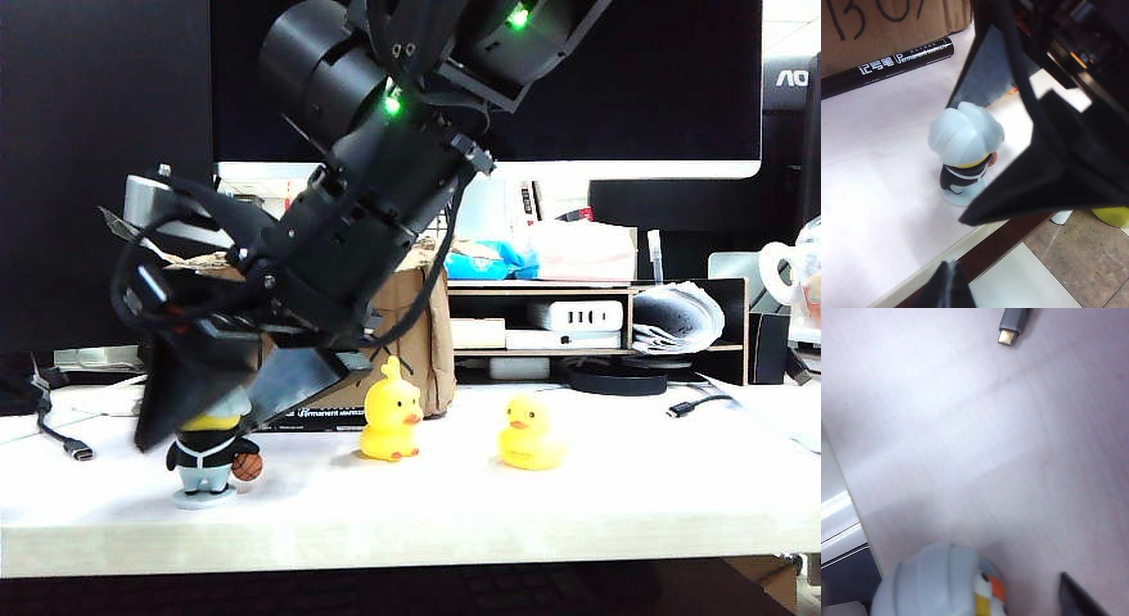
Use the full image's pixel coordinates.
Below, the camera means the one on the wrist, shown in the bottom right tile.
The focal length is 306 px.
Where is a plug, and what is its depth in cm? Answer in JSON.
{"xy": [1011, 324], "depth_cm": 15.8}
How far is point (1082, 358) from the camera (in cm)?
15.4
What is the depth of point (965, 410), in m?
0.154
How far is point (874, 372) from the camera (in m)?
0.166
